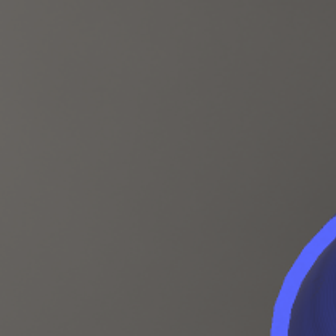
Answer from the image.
Q1. Identify whichever of the surface at (189, 253) and the surface at (121, 34) lies farther from the camera.
A1. surface at (189, 253)

Q2. In this picture, how far from the camera is the surface at (27, 330), in cm? Just the number.
A2. 17.2

Q3. Is the surface at (152, 286) out past 30 cm from the camera? Reply YES or NO.
A3. NO

